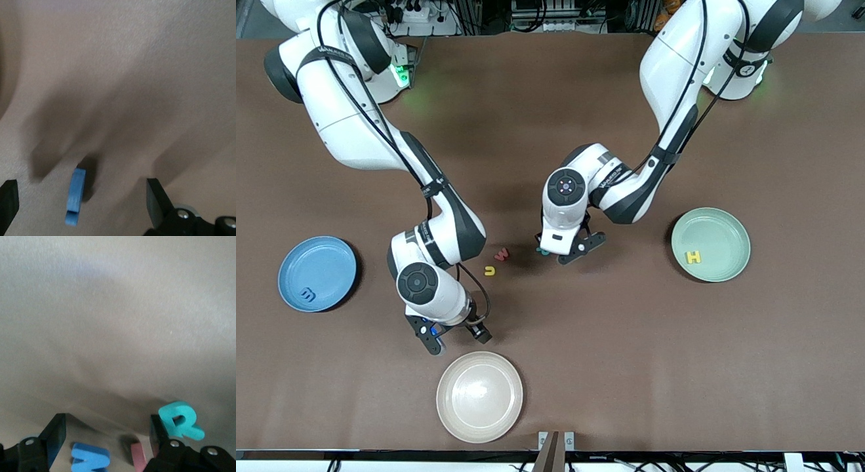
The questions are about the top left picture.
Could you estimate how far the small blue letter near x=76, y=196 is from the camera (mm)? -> 139
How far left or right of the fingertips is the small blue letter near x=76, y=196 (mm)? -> 3 to the left
